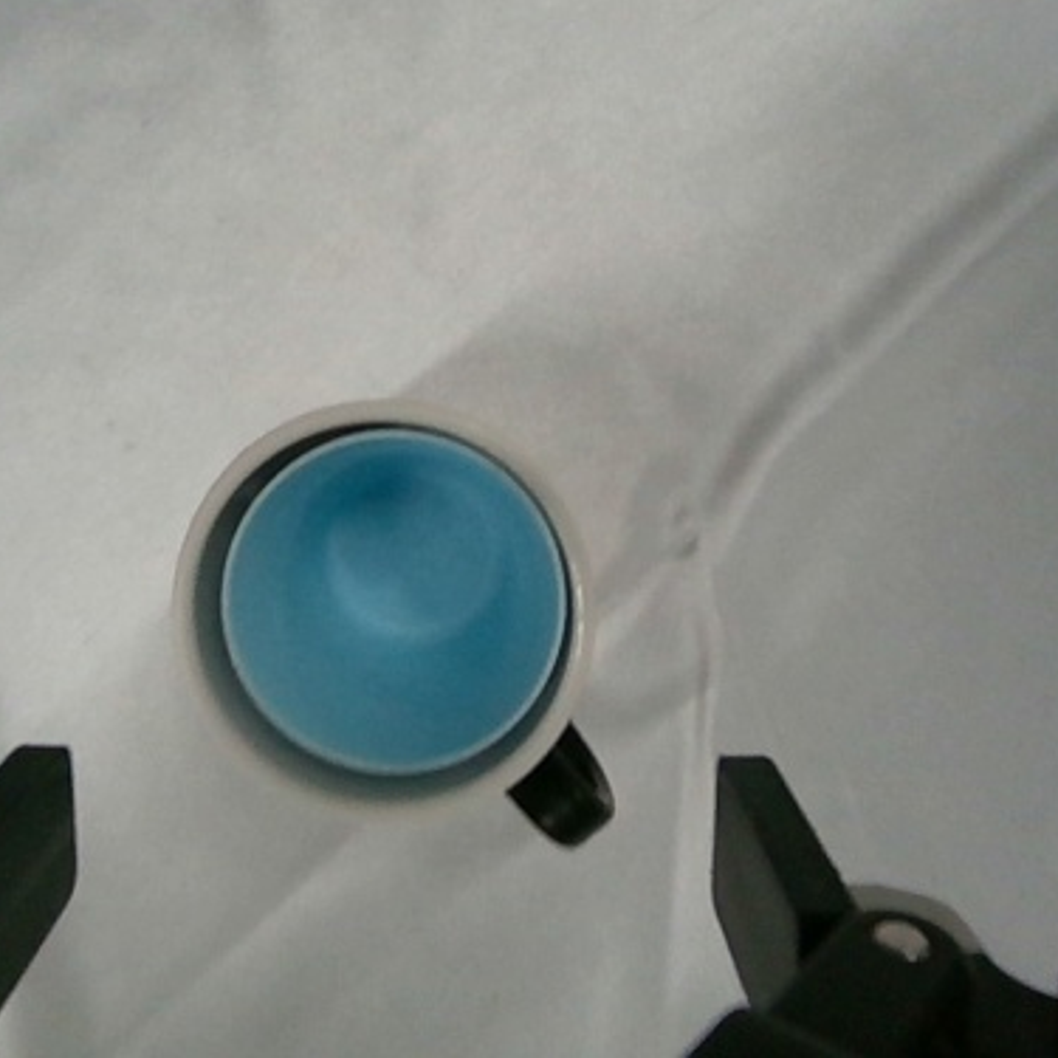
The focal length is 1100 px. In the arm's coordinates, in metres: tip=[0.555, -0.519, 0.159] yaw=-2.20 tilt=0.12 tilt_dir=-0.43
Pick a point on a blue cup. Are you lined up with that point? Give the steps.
Blue cup: at (393, 602)
Where the gripper would land: (430, 680)
Error right in the image ~ -0.010 m
Error up in the image ~ 0.017 m
Image right, in the arm's axes = (cos(yaw), sin(yaw)) = (cos(-2.20), sin(-2.20)) = (-0.589, -0.808)
Image up, in the arm's axes = (-sin(yaw), cos(yaw)) = (0.808, -0.589)
Move = error right * image right + error up * image up = -0.010 * (-0.589, -0.808) + 0.017 * (0.808, -0.589) = (0.020, -0.002) m
Target = tip + move = (0.555, -0.519) + (0.020, -0.002) = (0.575, -0.521) m
Distance to move = sqrt(0.020**2 + (-0.002)**2) = 0.02010 m
Lined up (within 0.02 m)? 0.02010 >= 0.02, so no
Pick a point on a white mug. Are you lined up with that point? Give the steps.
White mug: at (204, 585)
Where the gripper would land: (430, 680)
Error right in the image ~ -0.050 m
Error up in the image ~ 0.023 m
Image right, in the arm's axes = (cos(yaw), sin(yaw)) = (cos(-2.20), sin(-2.20)) = (-0.589, -0.808)
Image up, in the arm's axes = (-sin(yaw), cos(yaw)) = (0.808, -0.589)
Move = error right * image right + error up * image up = -0.050 * (-0.589, -0.808) + 0.023 * (0.808, -0.589) = (0.048, 0.027) m
Target = tip + move = (0.555, -0.519) + (0.048, 0.027) = (0.603, -0.492) m
Distance to move = sqrt(0.048**2 + 0.027**2) = 0.055 m
Lined up (within 0.02 m)? 0.055 >= 0.02, so no
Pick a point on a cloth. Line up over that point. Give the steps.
Cloth: at (825, 43)
Where the gripper would land: (430, 680)
Error right in the image ~ 0.116 m
Error up in the image ~ 0.170 m
Image right, in the arm's axes = (cos(yaw), sin(yaw)) = (cos(-2.20), sin(-2.20)) = (-0.589, -0.808)
Image up, in the arm's axes = (-sin(yaw), cos(yaw)) = (0.808, -0.589)
Move = error right * image right + error up * image up = 0.116 * (-0.589, -0.808) + 0.170 * (0.808, -0.589) = (0.069, -0.194) m
Target = tip + move = (0.555, -0.519) + (0.069, -0.194) = (0.624, -0.713) m
Distance to move = sqrt(0.069**2 + (-0.194)**2) = 0.206 m
Already lined up (within 0.02 m)? 0.206 >= 0.02, so no
